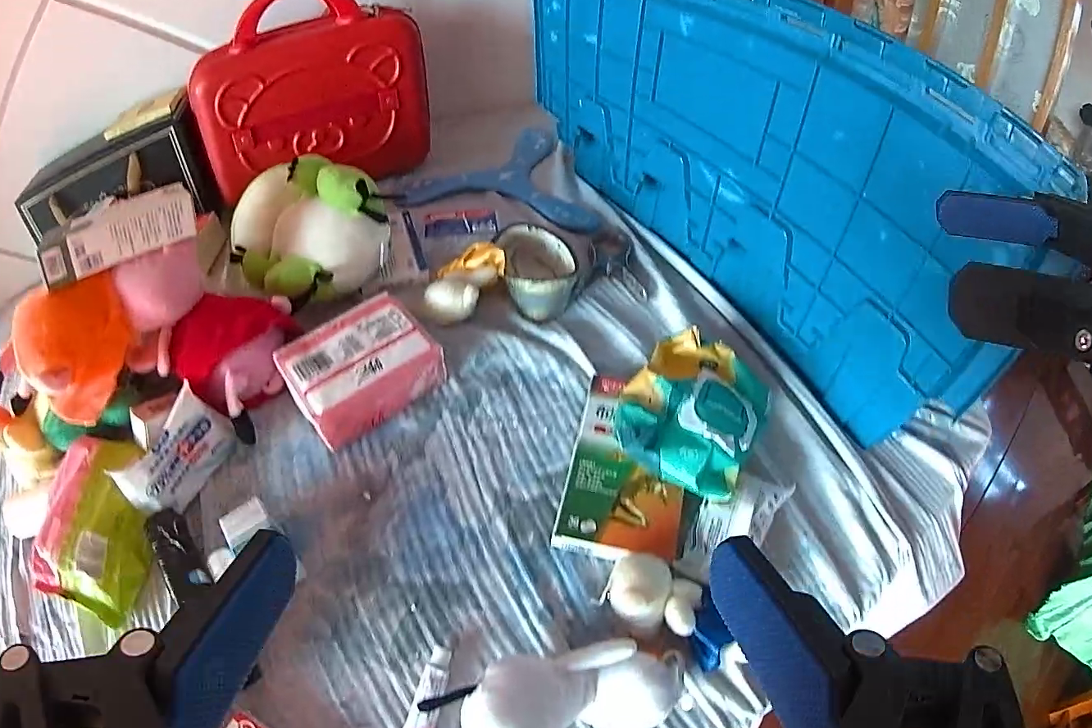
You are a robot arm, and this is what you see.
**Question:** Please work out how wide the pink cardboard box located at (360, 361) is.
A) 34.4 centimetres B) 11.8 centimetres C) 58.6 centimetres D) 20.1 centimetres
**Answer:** B

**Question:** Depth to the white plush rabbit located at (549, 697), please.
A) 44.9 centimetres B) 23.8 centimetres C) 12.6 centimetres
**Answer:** B

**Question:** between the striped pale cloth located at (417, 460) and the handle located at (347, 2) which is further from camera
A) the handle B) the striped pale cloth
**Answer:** A

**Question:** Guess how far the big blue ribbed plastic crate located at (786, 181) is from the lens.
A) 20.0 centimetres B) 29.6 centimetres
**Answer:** B

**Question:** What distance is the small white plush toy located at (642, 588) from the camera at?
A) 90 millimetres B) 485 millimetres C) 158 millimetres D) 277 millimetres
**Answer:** D

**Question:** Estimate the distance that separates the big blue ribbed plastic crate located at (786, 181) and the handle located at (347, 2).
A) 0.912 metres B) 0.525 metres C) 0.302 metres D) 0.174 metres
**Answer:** B

